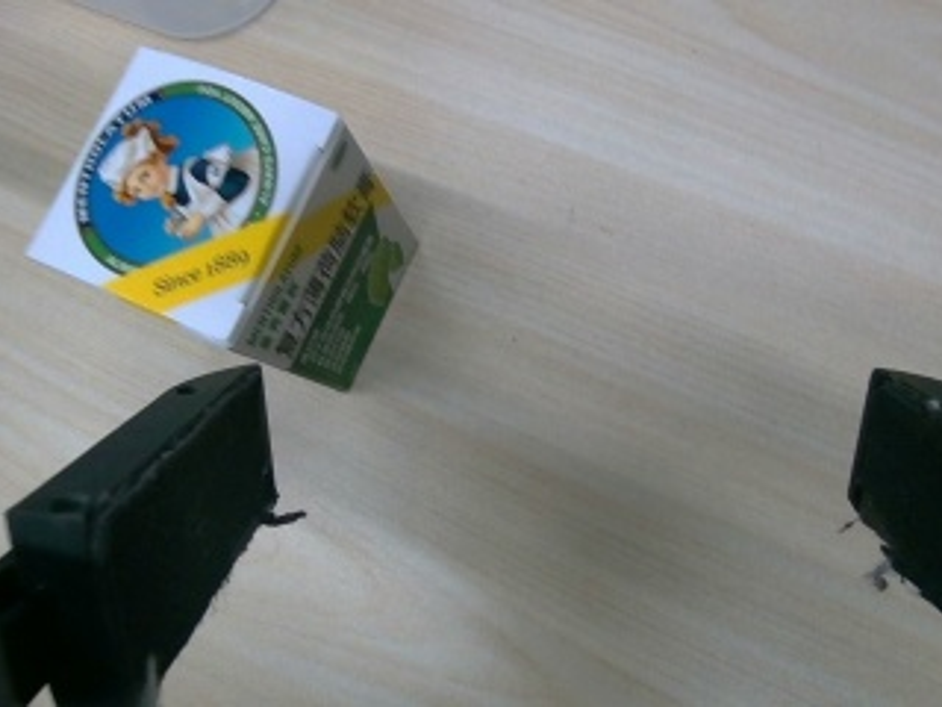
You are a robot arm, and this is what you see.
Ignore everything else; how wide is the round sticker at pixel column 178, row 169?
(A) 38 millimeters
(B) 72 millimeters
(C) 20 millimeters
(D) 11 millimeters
A
